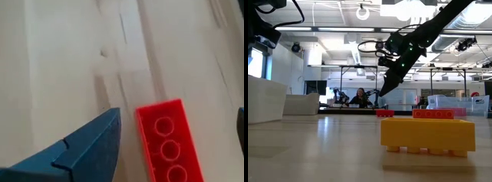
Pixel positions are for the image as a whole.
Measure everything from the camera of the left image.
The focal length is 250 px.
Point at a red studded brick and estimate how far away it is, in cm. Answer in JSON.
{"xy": [170, 154], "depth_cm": 15.9}
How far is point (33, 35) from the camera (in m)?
0.186
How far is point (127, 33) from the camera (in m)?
0.202
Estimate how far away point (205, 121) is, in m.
0.192
